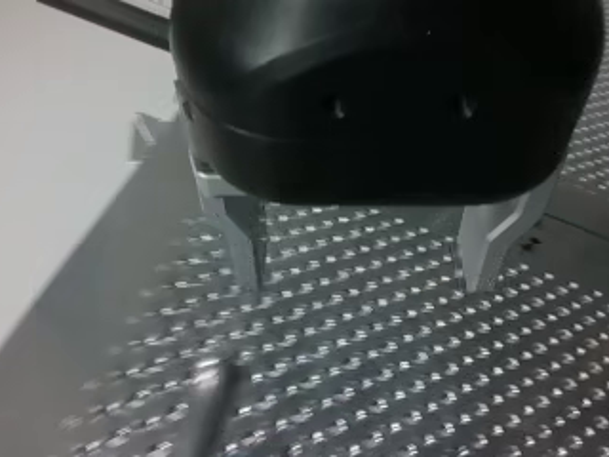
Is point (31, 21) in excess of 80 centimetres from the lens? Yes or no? No.
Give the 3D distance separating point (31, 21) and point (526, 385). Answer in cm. Approximately 46.3 centimetres.
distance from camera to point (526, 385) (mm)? Approximately 354 millimetres.
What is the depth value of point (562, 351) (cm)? Approximately 37.7 centimetres.
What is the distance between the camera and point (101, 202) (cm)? Approximately 36.8 centimetres.
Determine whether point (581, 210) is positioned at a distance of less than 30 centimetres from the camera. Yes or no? No.
